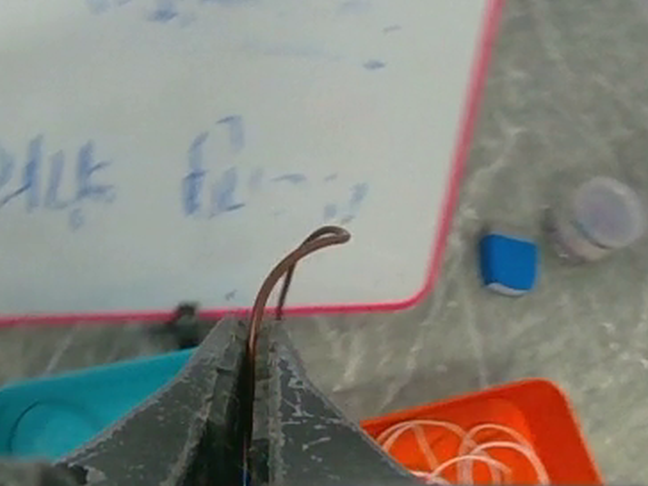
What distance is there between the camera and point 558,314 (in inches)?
24.82

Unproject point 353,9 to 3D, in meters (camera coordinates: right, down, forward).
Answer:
(0.016, -0.131, 0.431)

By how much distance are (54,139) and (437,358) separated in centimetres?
31.7

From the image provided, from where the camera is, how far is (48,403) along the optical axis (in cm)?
45.8

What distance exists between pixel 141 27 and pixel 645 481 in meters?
0.49

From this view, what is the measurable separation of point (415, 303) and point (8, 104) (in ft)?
1.07

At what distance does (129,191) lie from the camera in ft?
1.44

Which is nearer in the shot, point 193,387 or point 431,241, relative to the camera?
point 193,387

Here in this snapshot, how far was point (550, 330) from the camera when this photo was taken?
2.039ft

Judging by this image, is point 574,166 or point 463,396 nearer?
point 463,396

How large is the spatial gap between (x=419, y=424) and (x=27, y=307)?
0.27 m

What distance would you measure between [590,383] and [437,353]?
0.435 feet

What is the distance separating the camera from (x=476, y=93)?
480mm

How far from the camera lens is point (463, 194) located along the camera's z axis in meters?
0.65

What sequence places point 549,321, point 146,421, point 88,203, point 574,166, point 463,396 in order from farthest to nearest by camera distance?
point 574,166 → point 549,321 → point 463,396 → point 88,203 → point 146,421

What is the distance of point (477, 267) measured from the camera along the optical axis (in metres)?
0.62

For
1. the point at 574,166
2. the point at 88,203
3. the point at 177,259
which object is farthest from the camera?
the point at 574,166

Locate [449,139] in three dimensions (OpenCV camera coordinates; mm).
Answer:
(79, -65, 489)

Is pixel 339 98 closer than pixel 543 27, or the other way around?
pixel 339 98

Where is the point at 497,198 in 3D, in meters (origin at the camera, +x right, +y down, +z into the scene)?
(0.147, -0.038, 0.662)

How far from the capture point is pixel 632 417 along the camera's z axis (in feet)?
2.01

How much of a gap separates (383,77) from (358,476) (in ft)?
1.31

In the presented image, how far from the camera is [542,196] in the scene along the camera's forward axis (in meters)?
0.68
